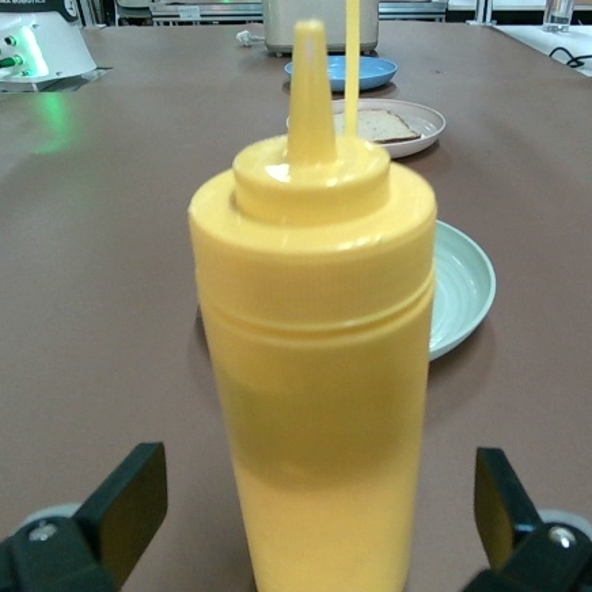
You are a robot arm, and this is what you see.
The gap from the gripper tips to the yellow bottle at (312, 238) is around 3.2in.
